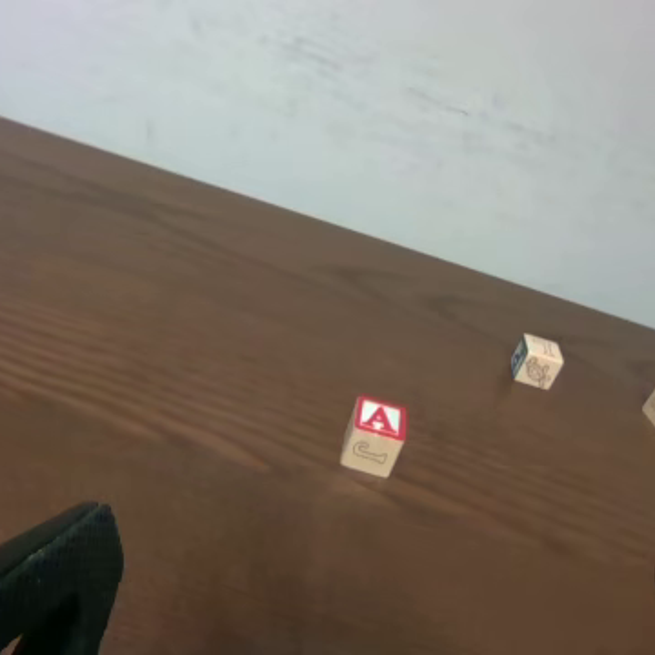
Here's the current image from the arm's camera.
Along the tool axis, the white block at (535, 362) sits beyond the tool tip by 13.0 inches.
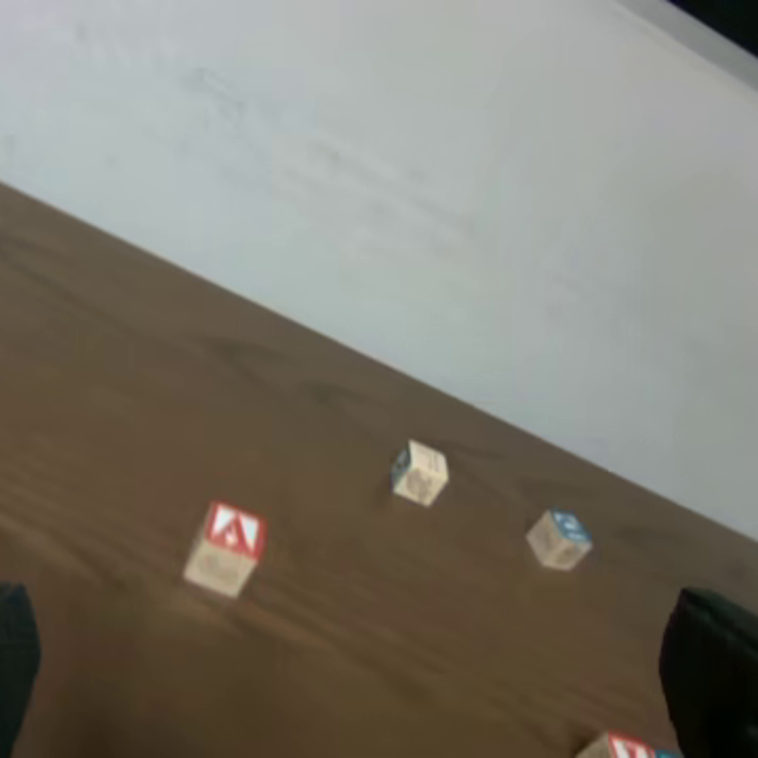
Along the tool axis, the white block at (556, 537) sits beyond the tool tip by 12.9 inches.
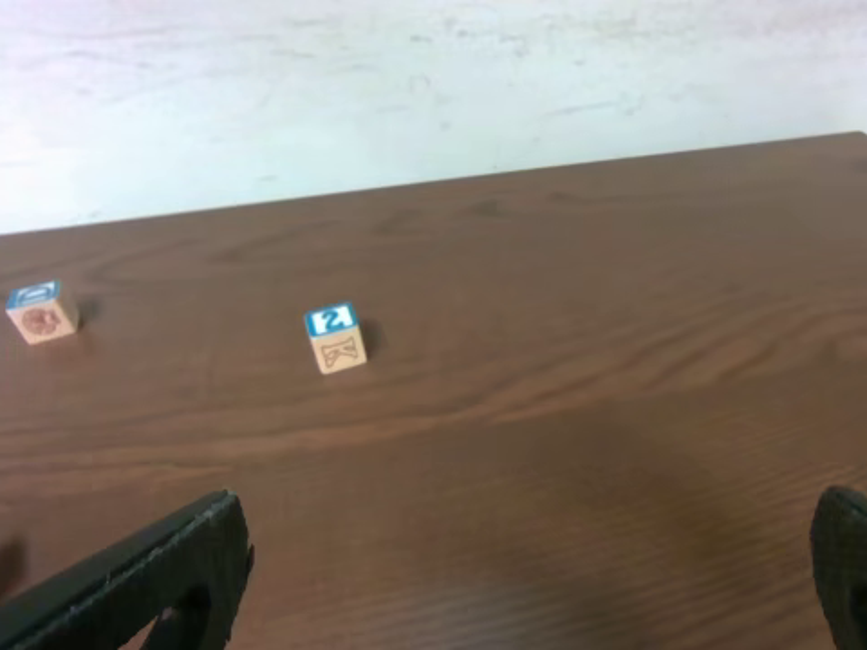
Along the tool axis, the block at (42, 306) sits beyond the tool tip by 11.5 inches.
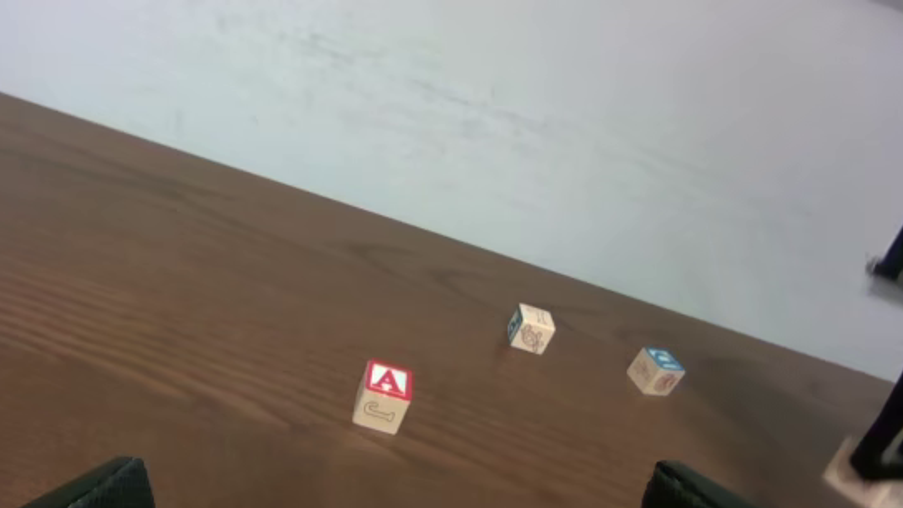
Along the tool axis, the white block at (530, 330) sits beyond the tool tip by 12.9 inches.
